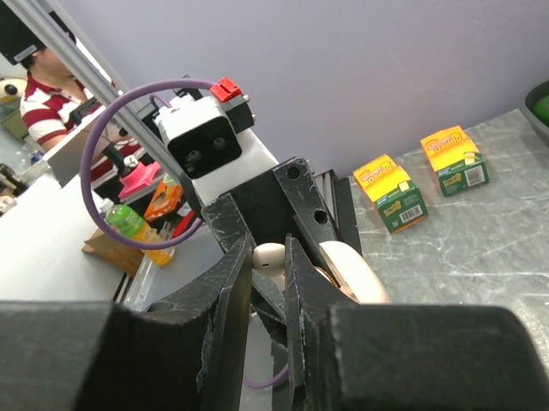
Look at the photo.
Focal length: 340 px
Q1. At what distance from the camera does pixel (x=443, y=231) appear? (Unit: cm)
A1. 52.3 centimetres

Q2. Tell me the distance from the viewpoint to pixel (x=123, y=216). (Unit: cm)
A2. 78.8 centimetres

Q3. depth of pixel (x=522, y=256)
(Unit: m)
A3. 0.435 metres

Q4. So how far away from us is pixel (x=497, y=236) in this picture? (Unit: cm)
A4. 47.1 centimetres

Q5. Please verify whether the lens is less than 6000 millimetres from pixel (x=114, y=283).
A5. yes

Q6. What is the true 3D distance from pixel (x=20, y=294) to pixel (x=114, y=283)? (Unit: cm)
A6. 61.9 centimetres

